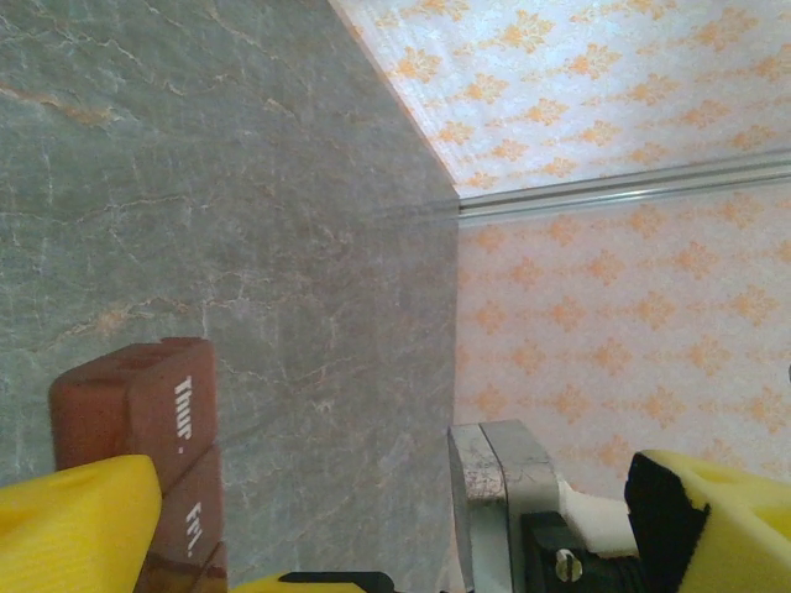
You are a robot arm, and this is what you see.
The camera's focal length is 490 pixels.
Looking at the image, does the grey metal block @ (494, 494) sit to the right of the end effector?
yes
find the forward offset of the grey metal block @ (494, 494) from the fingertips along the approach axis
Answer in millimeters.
about 10 mm
